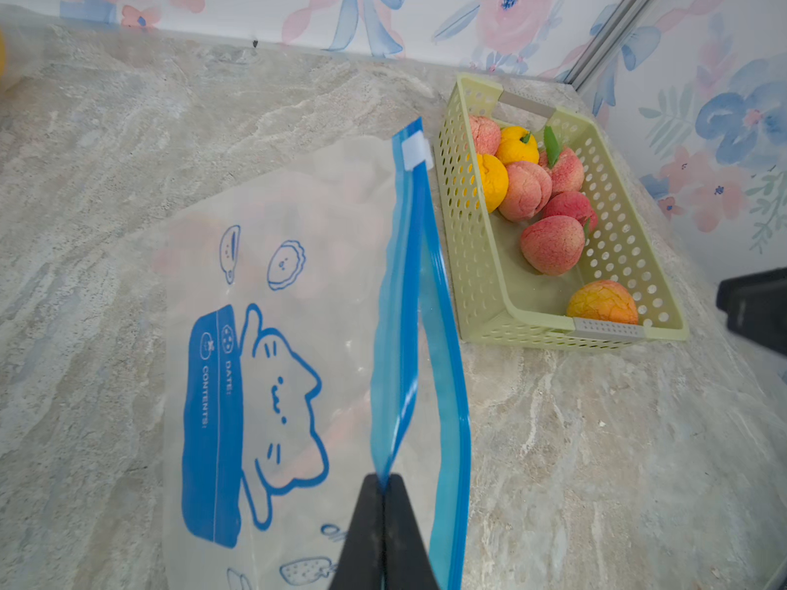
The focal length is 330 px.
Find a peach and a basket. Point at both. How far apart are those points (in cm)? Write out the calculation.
Peach: pixel (554, 239), depth ≈ 35.9 cm
Basket: pixel (488, 280), depth ≈ 28.3 cm
Gap in the image plane ≈ 10.6 cm
Depth gap = 35.9 - 28.3 = 7.6 cm
Total distance = √(gap in the image plane² + depth gap²) = √(10.6² + 7.6²) = 13.0 cm
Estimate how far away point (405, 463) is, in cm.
26.1
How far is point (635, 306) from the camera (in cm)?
33.7
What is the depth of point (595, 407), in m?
0.346
